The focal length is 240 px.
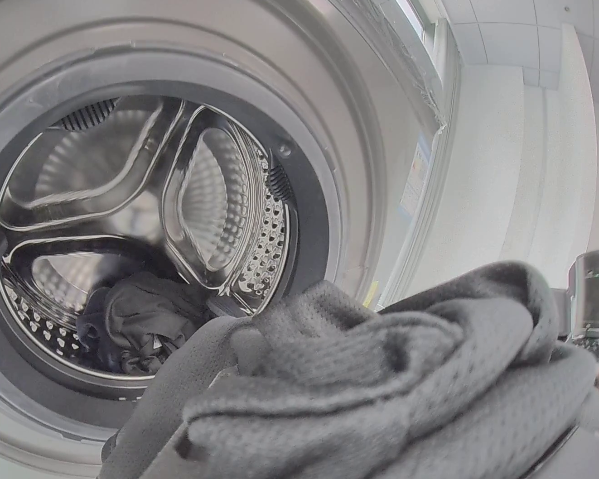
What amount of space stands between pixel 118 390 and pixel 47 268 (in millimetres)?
273

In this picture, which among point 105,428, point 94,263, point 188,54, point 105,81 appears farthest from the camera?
point 94,263

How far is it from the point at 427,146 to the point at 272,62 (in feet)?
0.855

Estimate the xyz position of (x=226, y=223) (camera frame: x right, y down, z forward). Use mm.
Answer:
(-155, -35, 488)

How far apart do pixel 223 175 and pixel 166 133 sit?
0.469 feet

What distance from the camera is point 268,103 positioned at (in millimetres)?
134

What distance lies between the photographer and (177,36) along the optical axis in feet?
0.295

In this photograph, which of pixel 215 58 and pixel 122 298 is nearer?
pixel 215 58

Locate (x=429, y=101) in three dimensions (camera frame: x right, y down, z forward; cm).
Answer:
(17.4, -17.4, 26.8)

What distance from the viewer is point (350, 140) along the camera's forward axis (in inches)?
7.91

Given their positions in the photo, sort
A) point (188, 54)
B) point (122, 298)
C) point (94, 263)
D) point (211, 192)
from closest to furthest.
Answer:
point (188, 54) < point (122, 298) < point (94, 263) < point (211, 192)

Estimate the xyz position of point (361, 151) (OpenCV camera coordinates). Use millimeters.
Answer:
(60, -81, 214)

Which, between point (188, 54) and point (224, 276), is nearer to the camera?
point (188, 54)

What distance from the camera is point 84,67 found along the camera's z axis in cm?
6.3

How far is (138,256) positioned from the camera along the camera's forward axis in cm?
35.0

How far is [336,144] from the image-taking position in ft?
0.633

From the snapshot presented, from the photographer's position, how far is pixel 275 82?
0.137 metres

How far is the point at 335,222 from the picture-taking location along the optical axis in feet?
0.706

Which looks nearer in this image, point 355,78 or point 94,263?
point 355,78

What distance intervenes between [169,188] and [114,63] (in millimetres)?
308

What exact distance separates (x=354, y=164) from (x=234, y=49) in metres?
0.139

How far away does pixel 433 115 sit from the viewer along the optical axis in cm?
29.0

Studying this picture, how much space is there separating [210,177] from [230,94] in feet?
1.107
